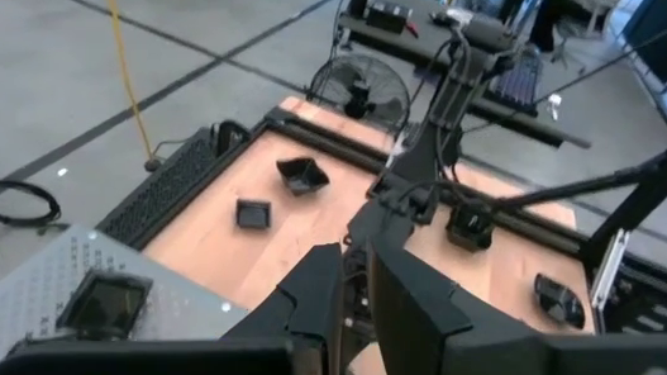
distance from camera to the spot at [489, 181]? Answer in a sentence.
The spot at [489, 181] sits about 99.8 centimeters away.
Is the spot at [323, 261] less than 3.6 centimeters away from where the picture was taken? Yes or no?
no
Please identify which of the spot at [170, 39] and the spot at [194, 123] is nearest the camera. Tell me briefly.
Closer: the spot at [194, 123]
